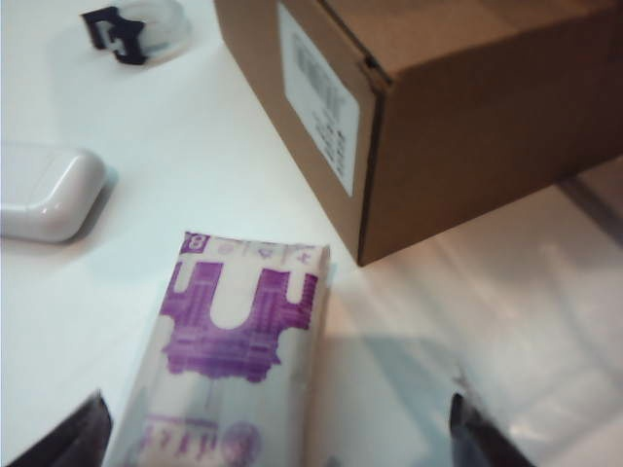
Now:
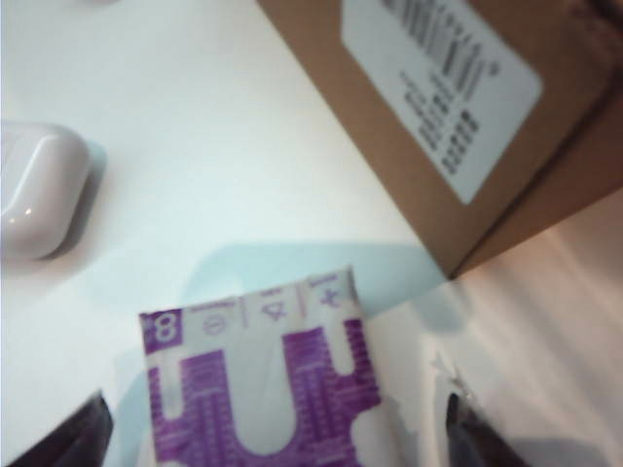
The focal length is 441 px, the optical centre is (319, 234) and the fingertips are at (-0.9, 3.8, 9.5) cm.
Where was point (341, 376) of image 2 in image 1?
[289, 302]
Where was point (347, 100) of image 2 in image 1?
[293, 139]
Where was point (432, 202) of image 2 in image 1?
[339, 203]
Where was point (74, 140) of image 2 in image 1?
[97, 160]
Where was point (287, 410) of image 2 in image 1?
[246, 308]
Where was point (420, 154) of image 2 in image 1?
[328, 167]
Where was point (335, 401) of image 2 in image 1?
[278, 314]
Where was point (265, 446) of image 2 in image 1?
[223, 323]
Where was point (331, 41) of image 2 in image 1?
[282, 97]
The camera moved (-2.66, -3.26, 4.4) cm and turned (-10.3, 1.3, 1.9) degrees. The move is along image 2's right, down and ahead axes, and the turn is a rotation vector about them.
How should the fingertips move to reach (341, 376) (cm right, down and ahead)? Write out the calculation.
Same point in image 1: (289, 302)
Lens distortion: small
With the camera's turn undone = (289, 302) rotated by (10.3, -1.3, -1.9) degrees = (280, 223)
Parallax in y = 223 - 376 = -153 px
Pixels from centre = 223 - 234 = -11 px
Depth = (focal length * move down - pixels from centre * move ahead) / parallax = (441 * (-3.26) - (-11) * 4.4) / (-153) = (-1437.66 - (-48.4)) / (-153) = -1389.26 / (-153) = 9.1 cm
Right of the camera = (x - centre x) * depth / focal length = (341 - 319) * 9.1 / 441 = 0.5 cm
Down from the camera = (y - centre y) * depth / focal length = (376 - 234) * 9.1 / 441 = 2.9 cm
From the fingertips = (right, down, depth) - fingertips = (0.5, 2.9, 9.1) - (-0.9, 3.8, 9.5) = (1.4, -0.9, -0.4) cm
Is that point where the fingertips would close? yes
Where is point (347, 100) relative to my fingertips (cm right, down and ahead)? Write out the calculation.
Same point in image 1: (293, 139)
Lens distortion: small
With the camera's turn undone = (293, 139) rotated by (10.3, -1.3, -1.9) degrees = (276, 53)
Parallax in x = 276 - 347 = -71 px
Pixels from centre = 276 - 319 = -43 px
Depth = (focal length * move right - pixels from centre * move ahead) / parallax = (441 * (-2.66) - (-43) * 4.4) / (-71) = (-1173.06 - (-189.2)) / (-71) = -983.86 / (-71) = 13.9 cm
Right of the camera = (x - centre x) * depth / focal length = (347 - 319) * 13.9 / 441 = 0.9 cm
Down from the camera = (y - centre y) * depth / focal length = (100 - 234) * 13.9 / 441 = -4.2 cm
From the fingertips = (right, down, depth) - fingertips = (0.9, -4.2, 13.9) - (-0.9, 3.8, 9.5) = (1.8, -8.0, 4.4) cm
Is that point where the fingertips would close? no
